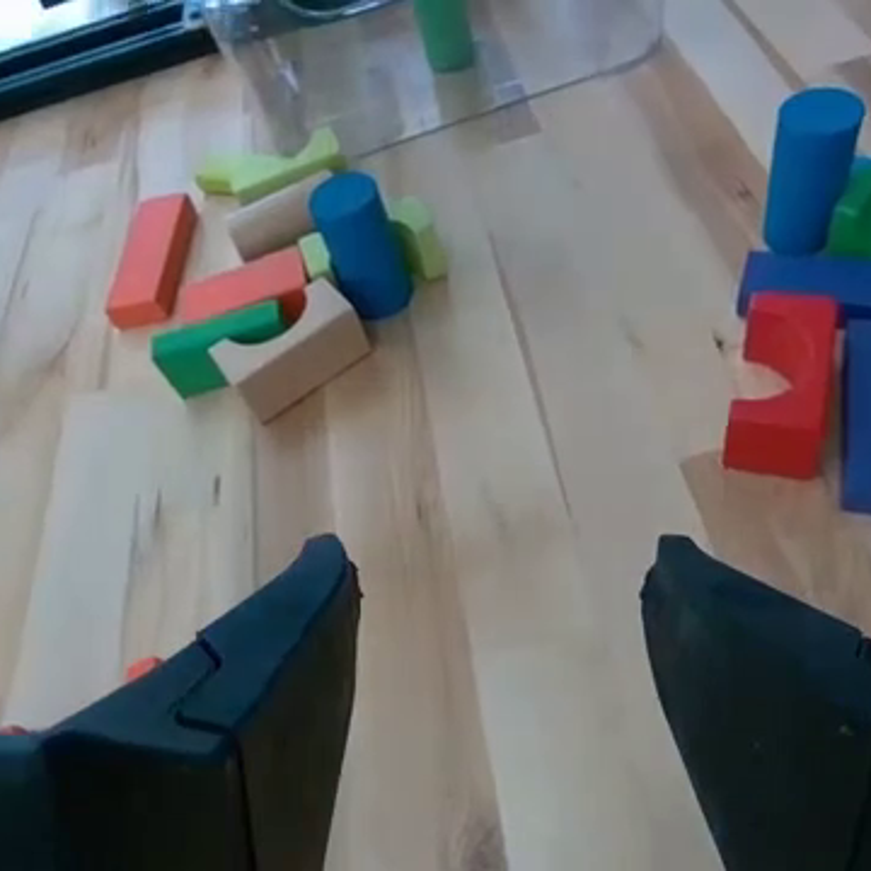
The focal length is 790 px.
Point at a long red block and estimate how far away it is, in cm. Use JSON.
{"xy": [775, 431], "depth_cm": 25.6}
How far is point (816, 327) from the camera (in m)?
0.271
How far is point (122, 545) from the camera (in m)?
0.323
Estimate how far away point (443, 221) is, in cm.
39.9
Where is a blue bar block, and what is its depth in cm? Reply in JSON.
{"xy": [352, 221], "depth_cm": 32.4}
